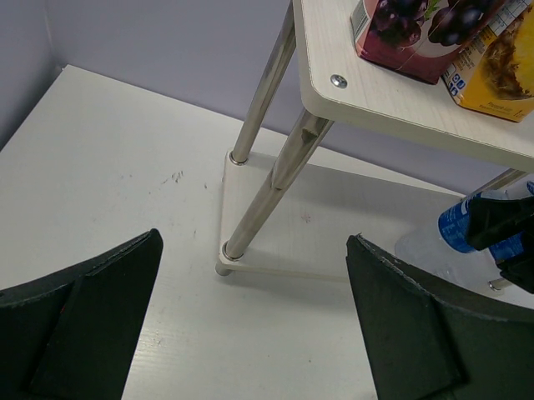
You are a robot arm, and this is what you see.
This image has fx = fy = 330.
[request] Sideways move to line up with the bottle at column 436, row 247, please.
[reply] right by 244 mm
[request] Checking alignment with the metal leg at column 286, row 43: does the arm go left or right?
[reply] right
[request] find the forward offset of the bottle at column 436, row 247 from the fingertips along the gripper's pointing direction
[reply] approx. 163 mm
